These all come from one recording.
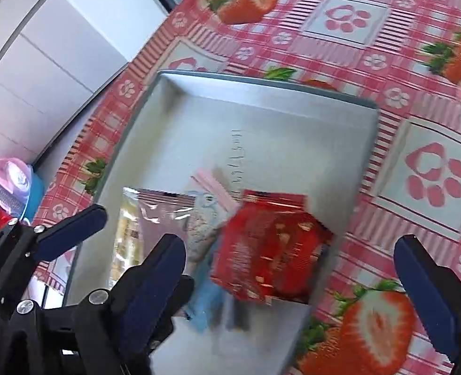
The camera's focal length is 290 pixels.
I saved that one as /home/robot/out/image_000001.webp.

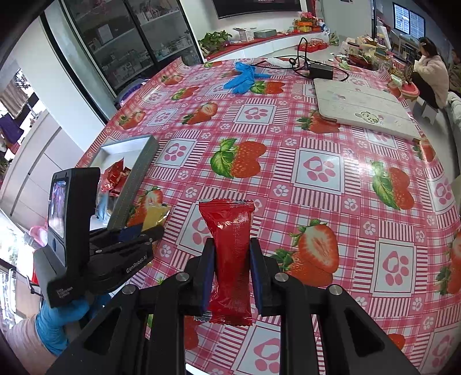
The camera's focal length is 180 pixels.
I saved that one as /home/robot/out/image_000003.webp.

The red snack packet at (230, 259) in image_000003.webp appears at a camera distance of 11.0 centimeters.
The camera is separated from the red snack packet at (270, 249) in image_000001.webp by 14.9 centimeters.
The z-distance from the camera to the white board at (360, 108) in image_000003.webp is 25.7 centimeters.
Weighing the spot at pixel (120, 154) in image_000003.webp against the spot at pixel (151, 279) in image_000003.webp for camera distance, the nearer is the spot at pixel (151, 279) in image_000003.webp.
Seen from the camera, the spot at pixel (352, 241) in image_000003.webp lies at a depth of 16.9 centimeters.
